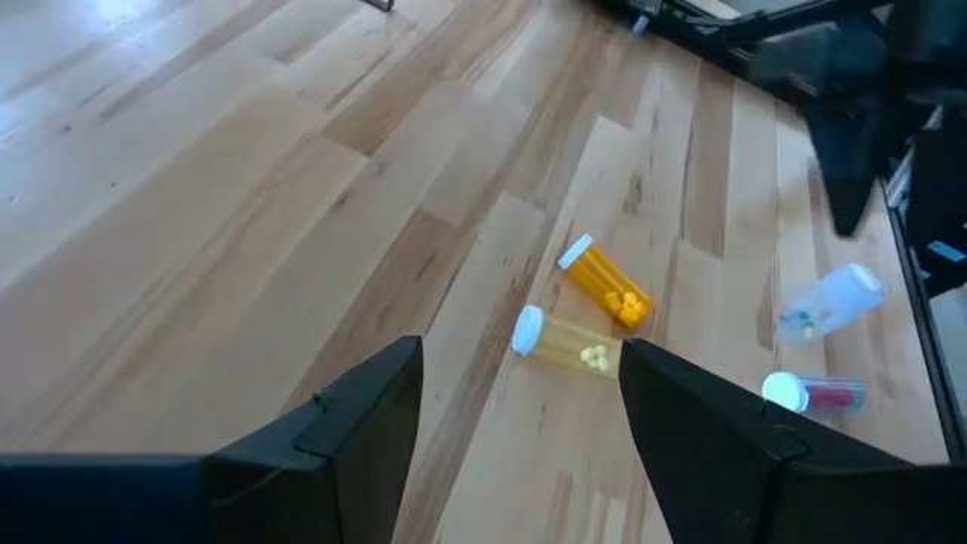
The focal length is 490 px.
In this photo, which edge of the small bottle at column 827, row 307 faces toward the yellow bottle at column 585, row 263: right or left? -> Left.
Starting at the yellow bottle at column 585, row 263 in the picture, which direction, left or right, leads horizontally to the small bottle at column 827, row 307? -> Right.
